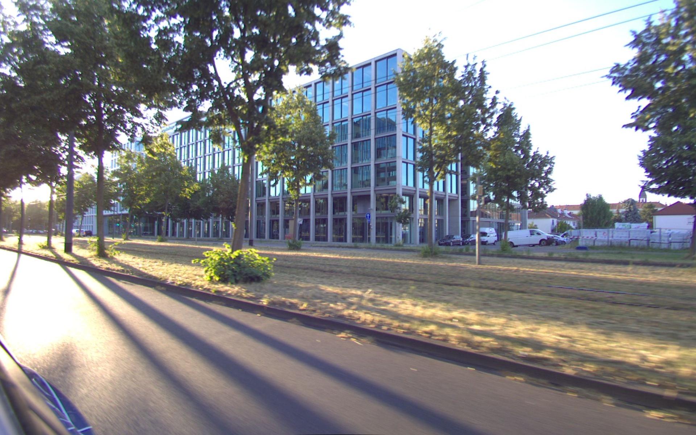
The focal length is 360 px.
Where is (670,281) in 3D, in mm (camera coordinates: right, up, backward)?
(8114, -1576, -8960)

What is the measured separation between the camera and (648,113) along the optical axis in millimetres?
12243

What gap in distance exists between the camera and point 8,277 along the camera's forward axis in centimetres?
1130

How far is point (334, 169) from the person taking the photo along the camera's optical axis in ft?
79.8

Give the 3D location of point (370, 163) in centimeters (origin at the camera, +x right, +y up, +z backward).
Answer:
(381, 701, -4907)

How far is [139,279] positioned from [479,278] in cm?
899

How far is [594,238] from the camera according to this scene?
32865 mm

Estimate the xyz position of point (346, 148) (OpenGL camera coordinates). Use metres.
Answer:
(0.59, 9.47, -51.82)

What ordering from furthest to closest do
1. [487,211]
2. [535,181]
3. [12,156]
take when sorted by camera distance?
[487,211], [535,181], [12,156]

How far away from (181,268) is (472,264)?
35.3 ft

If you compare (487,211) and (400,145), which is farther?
(487,211)

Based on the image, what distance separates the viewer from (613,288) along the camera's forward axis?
7.97 meters

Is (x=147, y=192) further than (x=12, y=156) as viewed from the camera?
Yes

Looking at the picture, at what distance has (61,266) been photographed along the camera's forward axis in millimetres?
14256

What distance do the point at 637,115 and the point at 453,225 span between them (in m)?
45.6

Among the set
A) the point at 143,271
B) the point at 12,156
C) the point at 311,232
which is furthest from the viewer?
the point at 311,232

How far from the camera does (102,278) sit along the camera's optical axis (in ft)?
33.9

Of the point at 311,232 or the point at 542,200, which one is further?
the point at 311,232

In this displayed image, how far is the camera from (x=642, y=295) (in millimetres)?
7023

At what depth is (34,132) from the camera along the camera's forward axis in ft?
66.4

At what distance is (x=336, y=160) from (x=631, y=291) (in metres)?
17.4

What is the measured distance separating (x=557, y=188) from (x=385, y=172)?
2406 cm

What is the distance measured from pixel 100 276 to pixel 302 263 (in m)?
6.78
